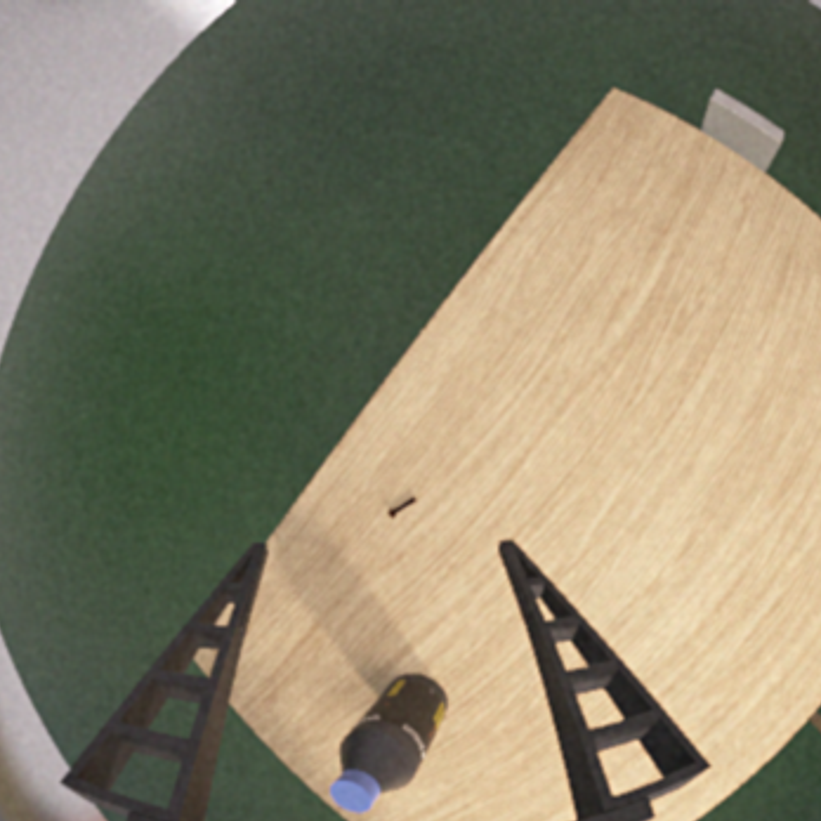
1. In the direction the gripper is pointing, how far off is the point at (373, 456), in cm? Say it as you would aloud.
twenty centimetres
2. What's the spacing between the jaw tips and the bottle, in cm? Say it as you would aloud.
eighteen centimetres
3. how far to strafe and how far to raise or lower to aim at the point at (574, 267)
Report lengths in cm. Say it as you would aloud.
right by seventeen centimetres and up by ten centimetres
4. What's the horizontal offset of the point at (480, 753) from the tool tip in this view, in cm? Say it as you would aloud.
right by ten centimetres
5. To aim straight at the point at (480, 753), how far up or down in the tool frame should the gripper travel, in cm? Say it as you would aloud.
down by twenty-nine centimetres
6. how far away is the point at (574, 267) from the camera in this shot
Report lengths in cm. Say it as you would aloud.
twenty-nine centimetres
